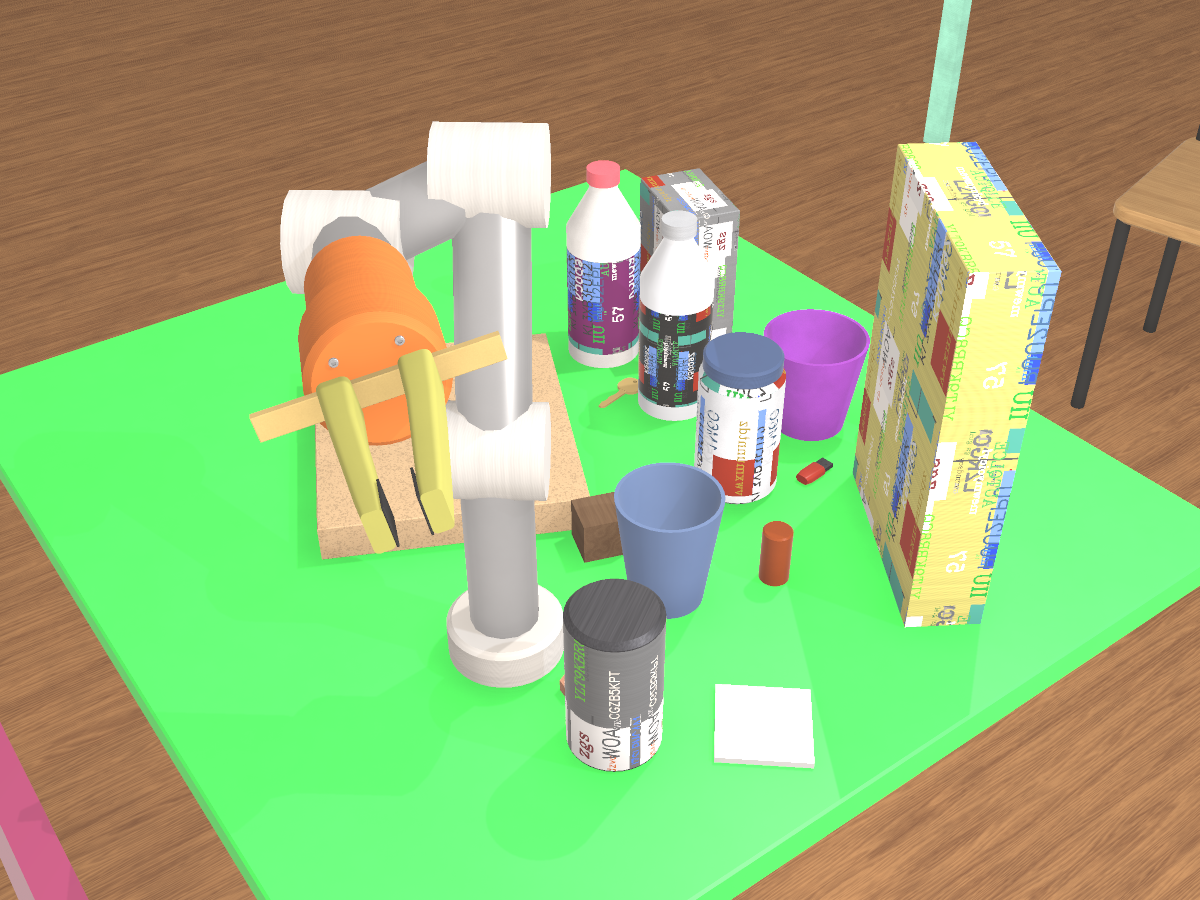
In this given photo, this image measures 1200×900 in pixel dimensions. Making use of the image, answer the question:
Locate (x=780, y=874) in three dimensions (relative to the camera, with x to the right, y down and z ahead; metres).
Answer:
(0.256, 0.603, 1.944)

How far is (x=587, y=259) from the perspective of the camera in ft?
4.072

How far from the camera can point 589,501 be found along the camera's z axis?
109.2 centimetres

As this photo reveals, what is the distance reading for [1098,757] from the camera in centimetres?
211.0

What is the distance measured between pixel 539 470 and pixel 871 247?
2.671 metres

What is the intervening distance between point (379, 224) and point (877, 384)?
44.5cm

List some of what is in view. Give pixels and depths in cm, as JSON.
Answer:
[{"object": "cube", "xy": [596, 527], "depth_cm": 107.0}, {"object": "bottle", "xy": [674, 321], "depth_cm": 117.6}]

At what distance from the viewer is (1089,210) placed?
3546 millimetres

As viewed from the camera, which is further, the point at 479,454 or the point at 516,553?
the point at 516,553

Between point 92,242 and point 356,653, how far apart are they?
2735mm

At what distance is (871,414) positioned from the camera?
1.103m

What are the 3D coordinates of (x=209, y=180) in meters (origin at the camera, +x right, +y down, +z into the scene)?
(-1.055, -0.728, 3.701)

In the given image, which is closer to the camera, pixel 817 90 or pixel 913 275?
pixel 913 275

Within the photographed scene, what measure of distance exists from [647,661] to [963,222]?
35.2cm

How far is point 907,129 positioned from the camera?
3.947m

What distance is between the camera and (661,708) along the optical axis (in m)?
0.912

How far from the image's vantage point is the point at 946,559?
989 mm
